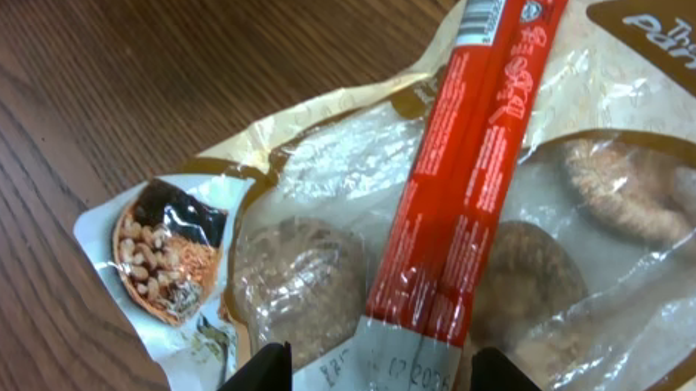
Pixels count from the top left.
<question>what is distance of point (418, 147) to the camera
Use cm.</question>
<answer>Its depth is about 13.8 centimetres.</answer>
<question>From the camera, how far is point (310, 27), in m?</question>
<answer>Point (310, 27) sits about 0.198 metres away.</answer>
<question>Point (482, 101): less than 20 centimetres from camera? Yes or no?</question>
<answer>Yes</answer>
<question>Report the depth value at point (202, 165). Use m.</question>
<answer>About 0.159 metres.</answer>
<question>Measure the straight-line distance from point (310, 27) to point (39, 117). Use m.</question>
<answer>Straight line: 0.134 metres.</answer>
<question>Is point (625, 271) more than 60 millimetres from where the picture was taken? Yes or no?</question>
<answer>Yes</answer>
